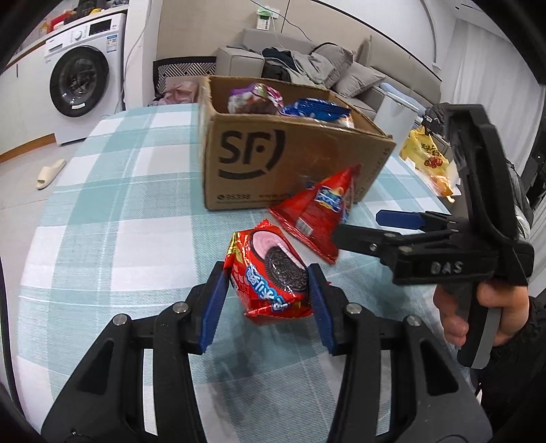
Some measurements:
Vertical direction in the photo, the red cookie pack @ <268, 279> to the brown cardboard box @ <258, 160>: up.
Measured against the brown cardboard box @ <258, 160>, the yellow bag @ <419, 147> falls to the right in the image.
Which way the red cookie pack moves to reach the yellow bag @ <419, 147>, left or right in the image: right.
Toward the red cookie pack, the yellow bag @ <419, 147> must move in the image in this vertical direction: down.
